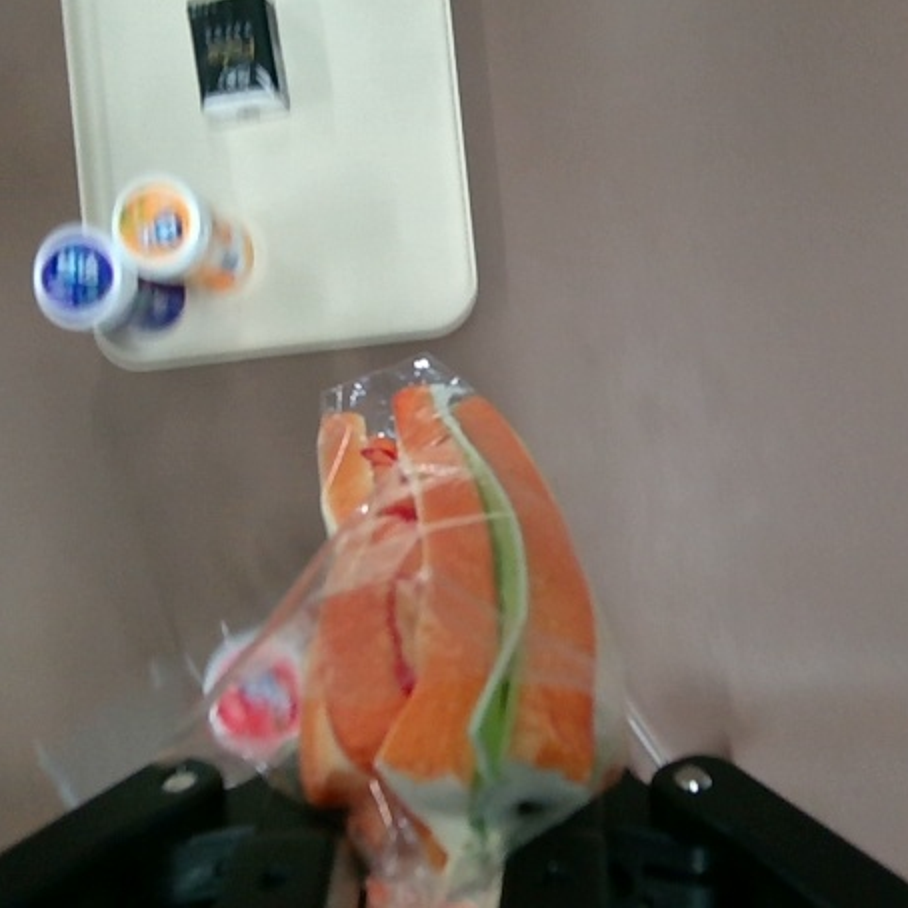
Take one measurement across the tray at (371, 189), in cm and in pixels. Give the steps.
True span ≈ 26.8 cm
Opposite edges: (76, 162), (461, 128)
Apparent span = √((461 − 76)² + (162 − 128)²) = 386 px
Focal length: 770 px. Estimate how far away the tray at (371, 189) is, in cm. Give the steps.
Depth = focal length × true span / apparent span = 770 × 26.8 / 386 = 53.5 cm
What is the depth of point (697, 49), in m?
0.512
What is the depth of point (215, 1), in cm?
50.0
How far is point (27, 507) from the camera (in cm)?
53.9
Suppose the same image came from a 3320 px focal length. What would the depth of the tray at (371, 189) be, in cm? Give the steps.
Depth = focal length × true span / apparent span = 3320 × 26.8 / 386 = 230.5 cm
